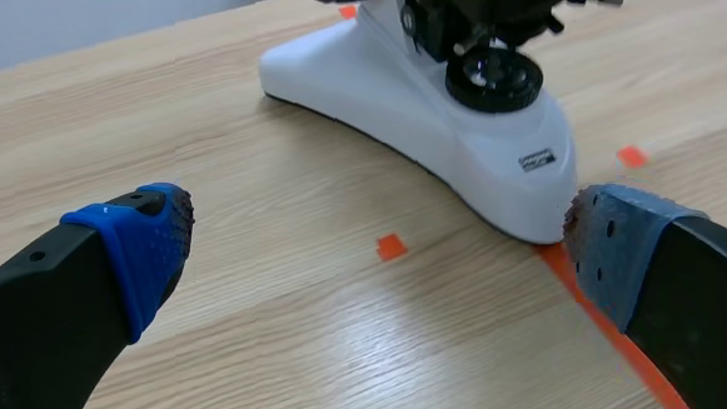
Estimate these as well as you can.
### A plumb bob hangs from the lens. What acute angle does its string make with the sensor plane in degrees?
50°

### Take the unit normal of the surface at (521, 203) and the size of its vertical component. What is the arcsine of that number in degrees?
24°

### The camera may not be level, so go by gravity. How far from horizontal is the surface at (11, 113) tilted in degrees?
0°

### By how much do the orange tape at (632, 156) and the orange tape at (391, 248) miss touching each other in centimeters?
19.5cm

